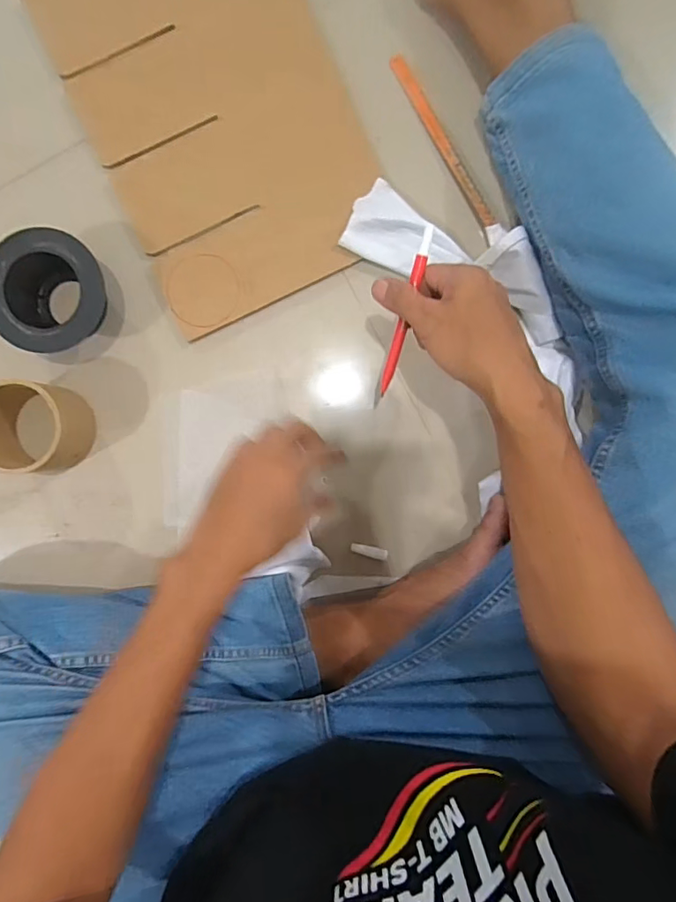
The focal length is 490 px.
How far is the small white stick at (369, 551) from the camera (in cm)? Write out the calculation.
Edge pixels: (350, 547), (387, 556)
Real span across the line of sight ≈ 3.9 cm
Apparent span = √((387 − 350)² + (556 − 547)²) = 38 px
Distance from the camera = focal length × real span ÷ apparent span = 490 × 3.9 ÷ 38 = 50.3 cm
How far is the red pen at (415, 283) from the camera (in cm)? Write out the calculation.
Edge pixels: (431, 225), (381, 397)
Real span across the line of sight ≈ 14.5 cm
Apparent span = √((431 − 381)² + (397 − 225)²) = 179 px
Distance from the camera = focal length × real span ÷ apparent span = 490 × 14.5 ÷ 179 = 39.7 cm
